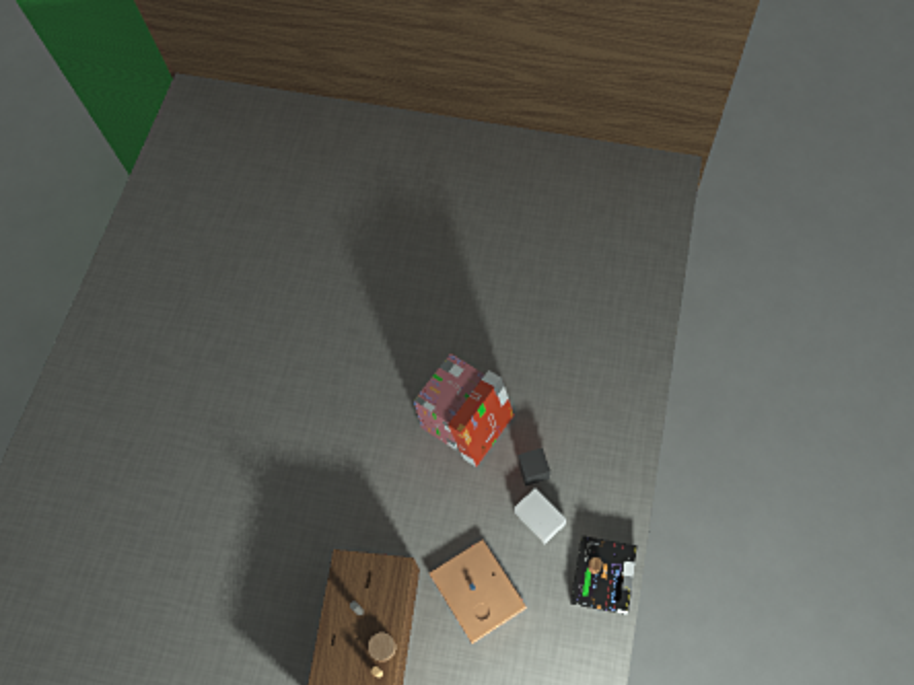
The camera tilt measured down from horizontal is 64°.
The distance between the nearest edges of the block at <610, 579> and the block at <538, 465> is 9.6cm.
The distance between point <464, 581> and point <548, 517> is 14.0cm.
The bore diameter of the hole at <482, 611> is 2.2cm.
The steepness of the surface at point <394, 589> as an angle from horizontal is 0°.
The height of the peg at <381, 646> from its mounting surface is 1.5cm.
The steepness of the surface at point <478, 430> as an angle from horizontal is 79°.
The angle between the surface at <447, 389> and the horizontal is 0°.
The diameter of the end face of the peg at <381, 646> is 3.2cm.
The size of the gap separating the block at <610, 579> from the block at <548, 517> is 2.9cm.
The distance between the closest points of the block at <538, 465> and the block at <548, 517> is 1.4cm.
